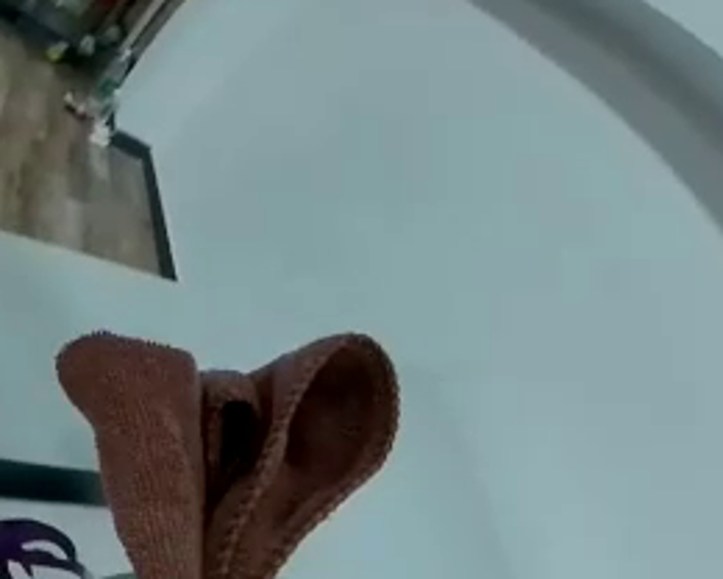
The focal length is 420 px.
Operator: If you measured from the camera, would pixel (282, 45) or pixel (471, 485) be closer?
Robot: pixel (471, 485)
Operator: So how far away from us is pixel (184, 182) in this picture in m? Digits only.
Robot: 1.48
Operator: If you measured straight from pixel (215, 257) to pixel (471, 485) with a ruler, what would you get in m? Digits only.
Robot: 0.96
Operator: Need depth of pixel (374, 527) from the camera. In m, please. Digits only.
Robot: 0.33
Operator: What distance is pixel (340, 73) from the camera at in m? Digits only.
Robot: 1.22
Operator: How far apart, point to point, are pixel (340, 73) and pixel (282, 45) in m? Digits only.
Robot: 0.37
